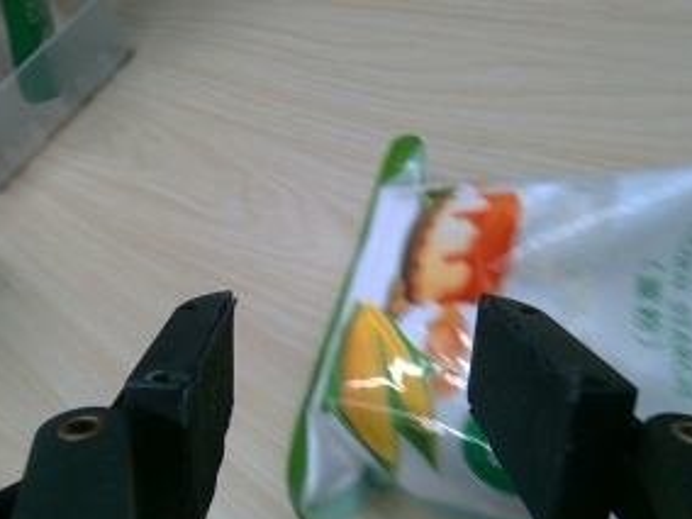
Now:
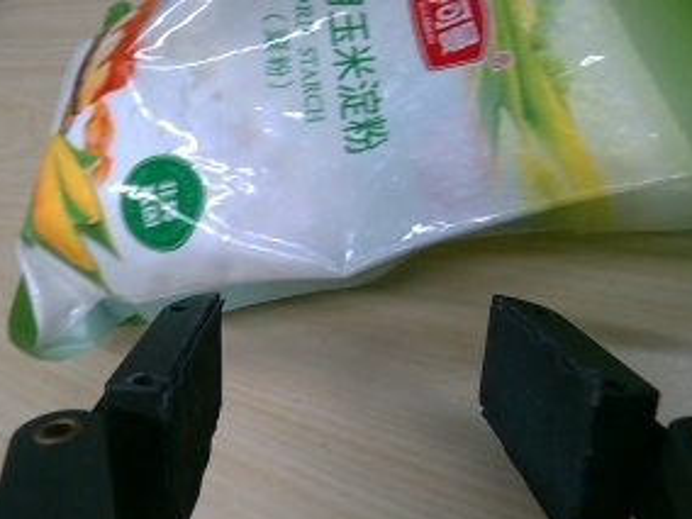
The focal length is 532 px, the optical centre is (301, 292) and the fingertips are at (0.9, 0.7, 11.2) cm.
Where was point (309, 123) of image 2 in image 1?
[681, 398]
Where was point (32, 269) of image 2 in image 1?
[317, 432]
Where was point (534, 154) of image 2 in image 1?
out of view
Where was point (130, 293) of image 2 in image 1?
[417, 491]
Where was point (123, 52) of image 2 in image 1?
[486, 260]
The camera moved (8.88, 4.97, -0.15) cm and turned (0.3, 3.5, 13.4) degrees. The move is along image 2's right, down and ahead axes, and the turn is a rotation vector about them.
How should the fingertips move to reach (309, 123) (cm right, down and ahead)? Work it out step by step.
Match in image 1: (681, 398)
Lens distortion: small
Without the rotation = (681, 398) rotated by (-0.3, -3.5, -13.4) degrees = (648, 313)
Parallax in x = 648 - 309 = 339 px
Pixels from centre = 648 - 301 = 347 px
Depth = (focal length * move right - pixels from centre * move ahead) / parallax = (532 * 8.88 - 347 * (-0.15)) / 339 = (4724.16 - (-52.05)) / 339 = 4776.21 / 339 = 14.1 cm
Right of the camera = (x - centre x) * depth / focal length = (309 - 301) * 14.1 / 532 = 0.2 cm
Down from the camera = (y - centre y) * depth / focal length = (123 - 292) * 14.1 / 532 = -4.5 cm
Offset = (right, down, depth) - fingertips = (0.2, -4.5, 14.1) - (0.9, 0.7, 11.2) = (-0.7, -5.2, 2.9) cm
Between the fingers? no
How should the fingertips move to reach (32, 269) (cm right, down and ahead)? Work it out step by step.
Match in image 1: (317, 432)
Lens distortion: small
Without the rotation = (317, 432) rotated by (-0.3, -3.5, -13.4) degrees = (317, 431)
Parallax in x = 317 - 32 = 285 px
Pixels from centre = 317 - 301 = 16 px
Depth = (focal length * move right - pixels from centre * move ahead) / parallax = (532 * 8.88 - 16 * (-0.15)) / 285 = (4724.16 - (-2.4)) / 285 = 4726.56 / 285 = 16.6 cm
Right of the camera = (x - centre x) * depth / focal length = (32 - 301) * 16.6 / 532 = -8.4 cm
Down from the camera = (y - centre y) * depth / focal length = (269 - 292) * 16.6 / 532 = -0.7 cm
Offset = (right, down, depth) - fingertips = (-8.4, -0.7, 16.6) - (0.9, 0.7, 11.2) = (-9.3, -1.4, 5.4) cm
Between the fingers? no
